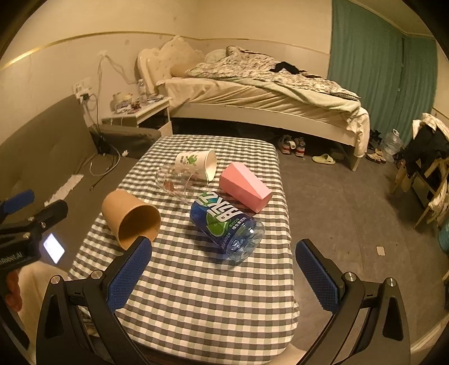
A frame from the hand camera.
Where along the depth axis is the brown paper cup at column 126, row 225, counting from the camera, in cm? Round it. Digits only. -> 30
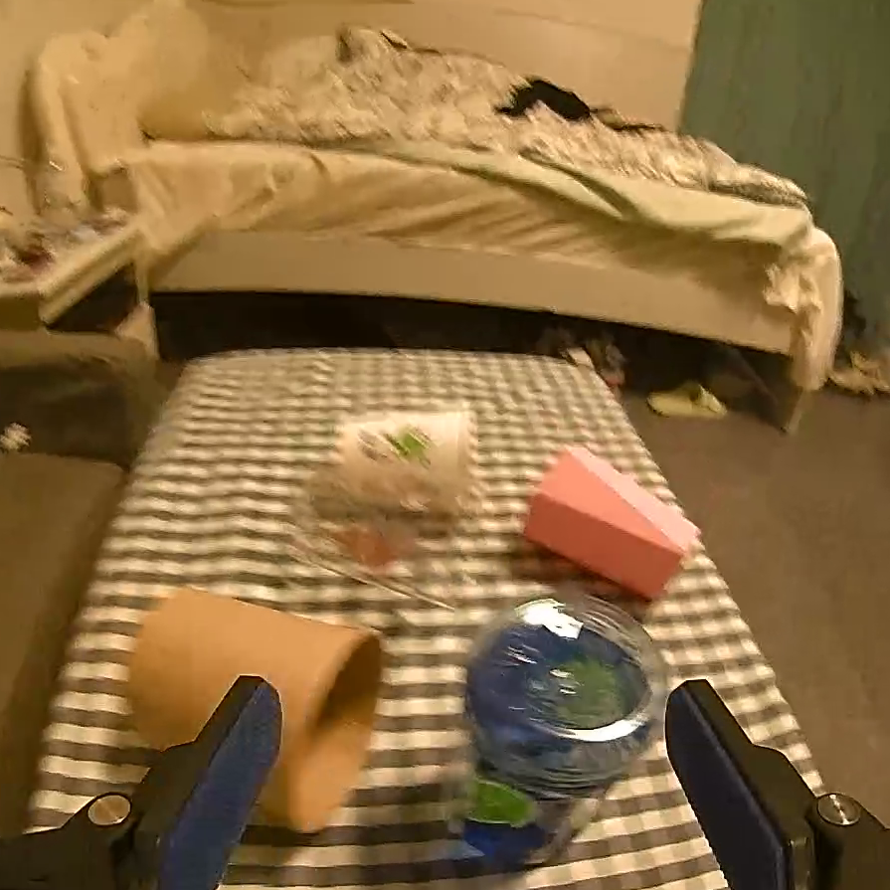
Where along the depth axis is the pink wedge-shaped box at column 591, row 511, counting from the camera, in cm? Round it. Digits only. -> 35
